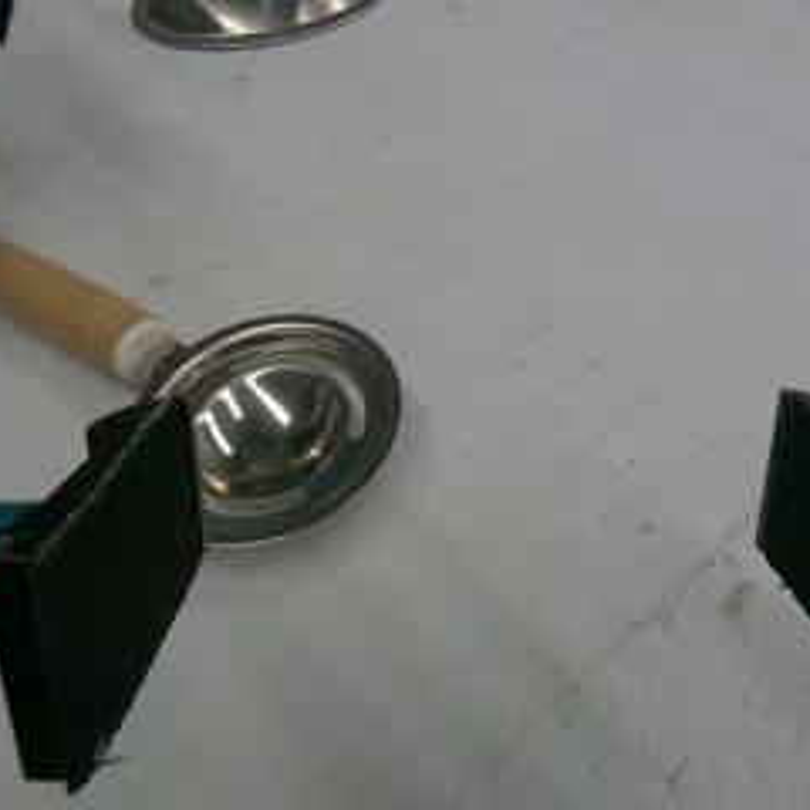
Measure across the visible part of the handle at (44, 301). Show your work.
Real size ≈ 2.1 cm
Opposite edges: (31, 328), (62, 268)
Size in the image = √((62 − 31)² + (328 − 268)²) = 68 px
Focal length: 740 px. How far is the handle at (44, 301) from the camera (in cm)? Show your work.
Distance = focal length × real size ÷ size in the image = 740 × 2.1 ÷ 68 = 22.9 cm
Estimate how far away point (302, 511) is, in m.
0.171
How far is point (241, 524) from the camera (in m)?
0.171
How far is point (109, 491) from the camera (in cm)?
7.6
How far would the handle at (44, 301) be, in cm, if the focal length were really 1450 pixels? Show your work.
Distance = focal length × real size ÷ size in the image = 1450 × 2.1 ÷ 68 = 44.8 cm
